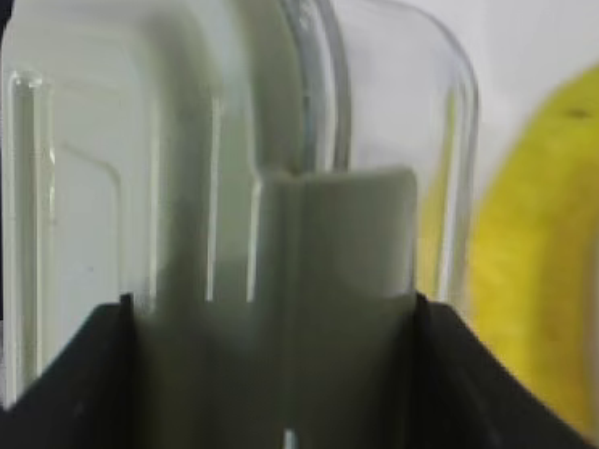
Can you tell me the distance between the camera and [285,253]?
0.288 ft

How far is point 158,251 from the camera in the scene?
3.77 inches

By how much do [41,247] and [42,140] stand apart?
19 millimetres

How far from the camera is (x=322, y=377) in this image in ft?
0.304

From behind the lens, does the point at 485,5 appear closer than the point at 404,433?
No

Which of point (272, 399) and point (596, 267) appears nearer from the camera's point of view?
point (272, 399)

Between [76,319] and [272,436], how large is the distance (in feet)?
0.160

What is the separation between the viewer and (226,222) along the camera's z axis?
0.091m

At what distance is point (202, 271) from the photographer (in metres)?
0.094

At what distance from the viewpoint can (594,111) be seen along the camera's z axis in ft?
0.787

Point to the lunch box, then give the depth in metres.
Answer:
(226,197), 0.091 metres

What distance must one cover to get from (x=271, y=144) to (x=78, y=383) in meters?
0.035

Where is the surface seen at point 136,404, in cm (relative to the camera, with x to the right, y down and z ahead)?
(-2.1, 2.3, 10.4)

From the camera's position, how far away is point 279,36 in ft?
0.297

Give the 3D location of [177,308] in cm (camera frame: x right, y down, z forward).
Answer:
(-1.5, 1.0, 9.6)

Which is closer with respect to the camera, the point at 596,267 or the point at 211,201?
the point at 211,201

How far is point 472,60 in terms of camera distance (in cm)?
32.4

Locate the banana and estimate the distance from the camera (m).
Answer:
(564, 261), 0.256 m
